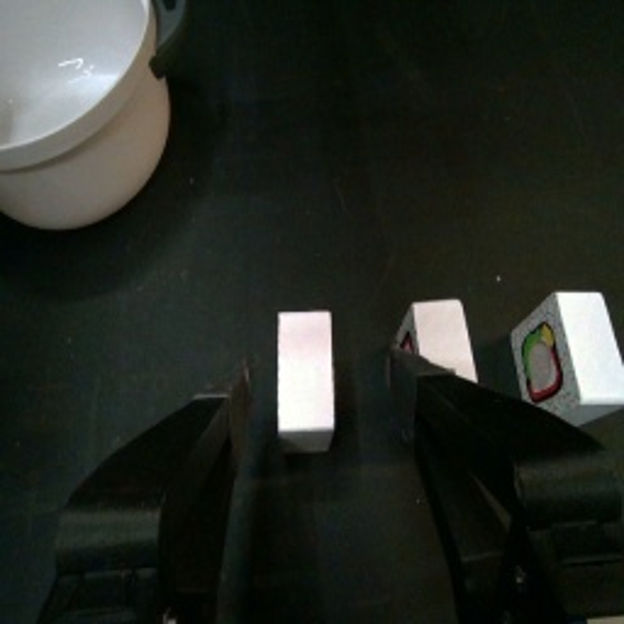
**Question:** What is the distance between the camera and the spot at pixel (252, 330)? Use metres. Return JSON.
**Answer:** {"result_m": 0.174}

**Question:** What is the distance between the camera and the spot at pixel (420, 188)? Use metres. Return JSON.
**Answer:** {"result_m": 0.203}

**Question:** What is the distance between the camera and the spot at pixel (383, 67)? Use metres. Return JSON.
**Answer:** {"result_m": 0.232}

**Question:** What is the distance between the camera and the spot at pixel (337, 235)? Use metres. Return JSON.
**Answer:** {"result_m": 0.192}

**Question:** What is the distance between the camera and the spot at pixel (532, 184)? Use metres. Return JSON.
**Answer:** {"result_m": 0.207}

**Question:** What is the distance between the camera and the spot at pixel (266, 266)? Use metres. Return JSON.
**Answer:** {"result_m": 0.185}

